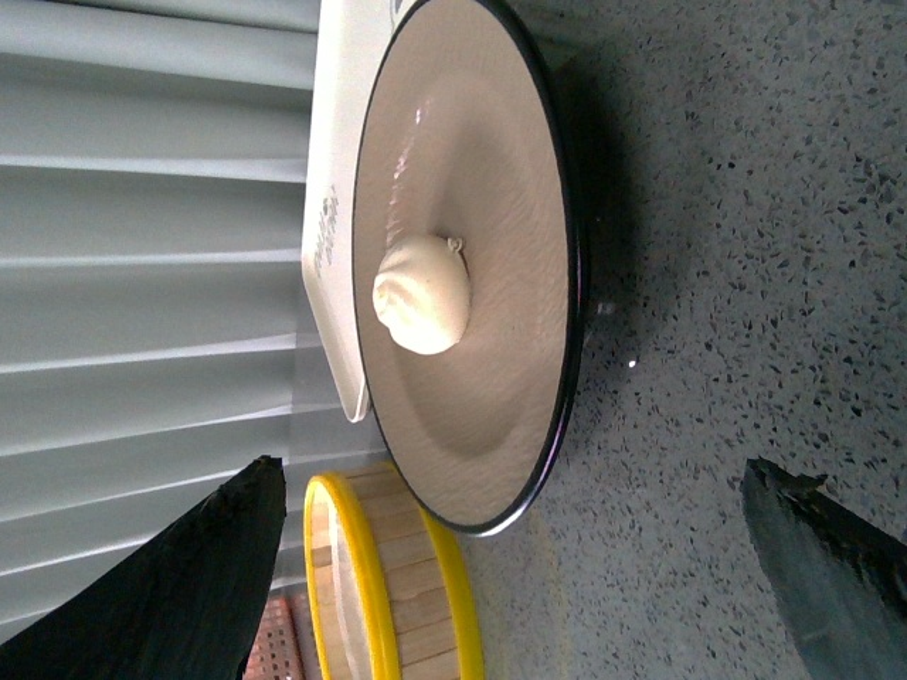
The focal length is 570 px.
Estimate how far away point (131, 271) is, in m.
0.727
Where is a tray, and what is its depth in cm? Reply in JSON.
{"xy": [329, 213], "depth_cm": 58.7}
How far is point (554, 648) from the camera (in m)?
0.269
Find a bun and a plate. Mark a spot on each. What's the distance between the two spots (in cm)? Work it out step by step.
Bun: at (421, 296), depth: about 25.3 cm
Plate: at (482, 170), depth: about 24.5 cm
Offset across the image: about 6.1 cm
Depth offset = 25.3 - 24.5 = 0.8 cm
Total distance = sqrt(offset across the image^2 + depth offset^2) = sqrt(6.1^2 + 0.8^2) = 6.2 cm
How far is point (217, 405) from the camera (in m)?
0.878
